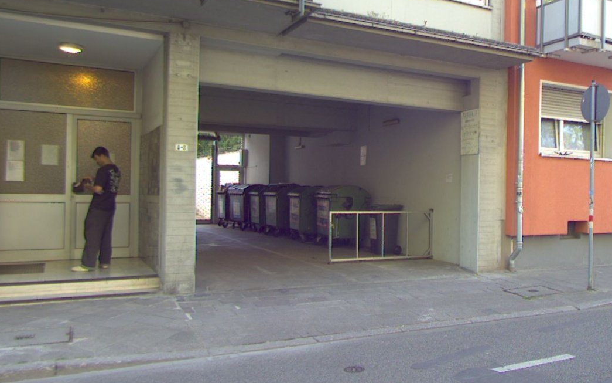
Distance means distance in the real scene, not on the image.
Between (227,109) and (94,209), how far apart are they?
536 centimetres

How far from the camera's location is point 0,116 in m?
9.64

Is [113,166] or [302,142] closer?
[113,166]

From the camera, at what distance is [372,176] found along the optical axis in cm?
1391

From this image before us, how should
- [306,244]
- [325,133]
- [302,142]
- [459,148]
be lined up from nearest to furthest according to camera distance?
1. [459,148]
2. [306,244]
3. [325,133]
4. [302,142]

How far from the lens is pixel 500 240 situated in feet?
33.2

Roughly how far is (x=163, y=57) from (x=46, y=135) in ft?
9.84

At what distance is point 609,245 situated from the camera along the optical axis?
11.3 metres

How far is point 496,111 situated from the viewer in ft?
33.2

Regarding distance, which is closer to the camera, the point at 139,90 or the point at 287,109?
the point at 139,90

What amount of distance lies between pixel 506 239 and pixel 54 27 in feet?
25.5

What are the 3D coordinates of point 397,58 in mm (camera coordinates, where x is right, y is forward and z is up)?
(1510, 9346, 2089)

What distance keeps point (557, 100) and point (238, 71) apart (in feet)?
20.7

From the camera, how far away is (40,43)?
9195 millimetres

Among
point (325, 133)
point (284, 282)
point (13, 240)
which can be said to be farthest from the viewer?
point (325, 133)

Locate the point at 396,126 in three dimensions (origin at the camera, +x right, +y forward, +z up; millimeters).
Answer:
(2055, 12849, 1393)

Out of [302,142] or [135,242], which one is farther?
[302,142]

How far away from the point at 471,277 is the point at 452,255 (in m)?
1.65

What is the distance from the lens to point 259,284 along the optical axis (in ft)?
28.0

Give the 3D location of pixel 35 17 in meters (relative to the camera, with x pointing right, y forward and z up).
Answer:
(-3.28, 7.71, 2.06)

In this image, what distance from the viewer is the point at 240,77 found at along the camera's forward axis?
29.3ft

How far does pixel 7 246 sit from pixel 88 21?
3.82m

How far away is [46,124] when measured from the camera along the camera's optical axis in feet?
32.2
